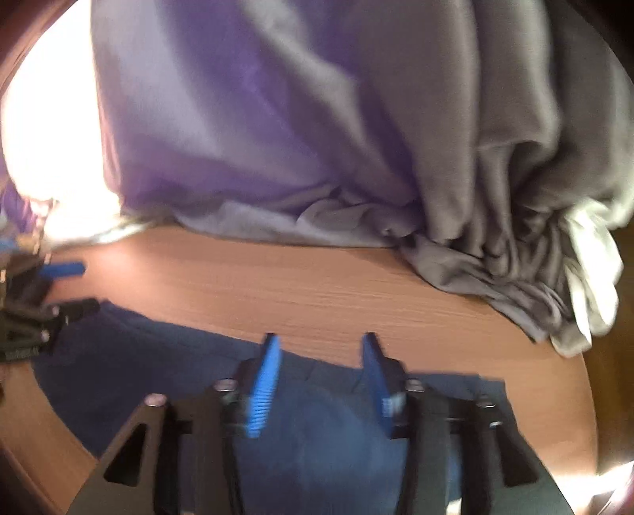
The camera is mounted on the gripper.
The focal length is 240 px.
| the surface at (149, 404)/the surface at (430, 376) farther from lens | the surface at (430, 376) |
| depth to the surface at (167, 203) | 33.3 centimeters |
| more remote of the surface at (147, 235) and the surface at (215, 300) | the surface at (147, 235) |
